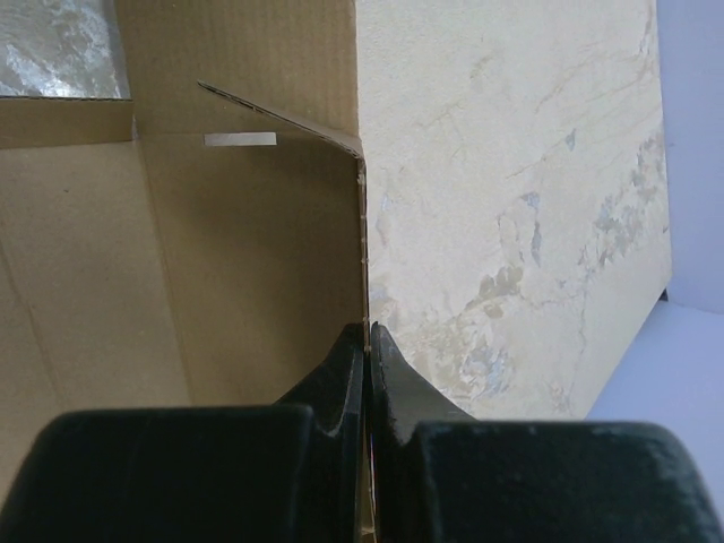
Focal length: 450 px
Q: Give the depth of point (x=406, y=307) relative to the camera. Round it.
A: around 30 cm
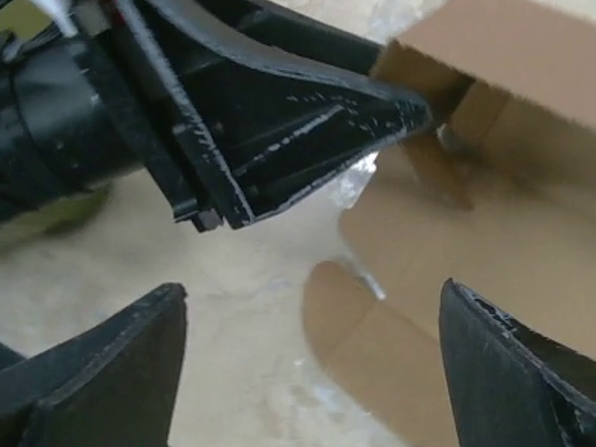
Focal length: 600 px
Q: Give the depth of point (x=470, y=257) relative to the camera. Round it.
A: around 30 cm
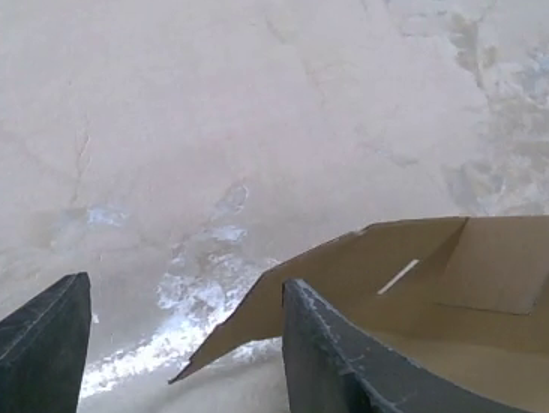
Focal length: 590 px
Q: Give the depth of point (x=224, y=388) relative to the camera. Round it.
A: around 30 cm
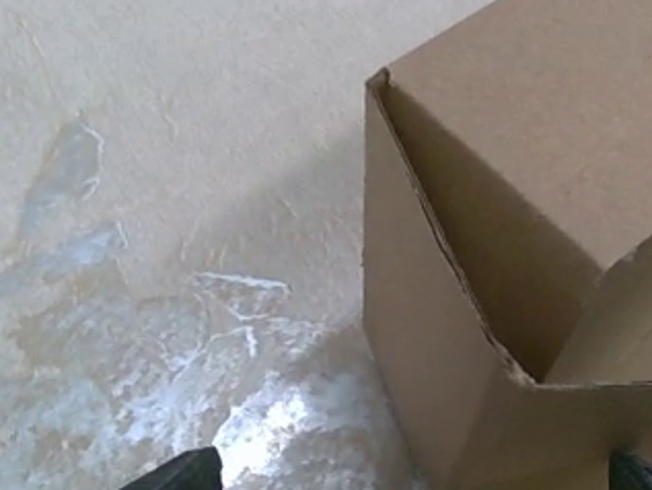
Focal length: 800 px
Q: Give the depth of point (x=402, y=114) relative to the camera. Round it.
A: around 12 cm
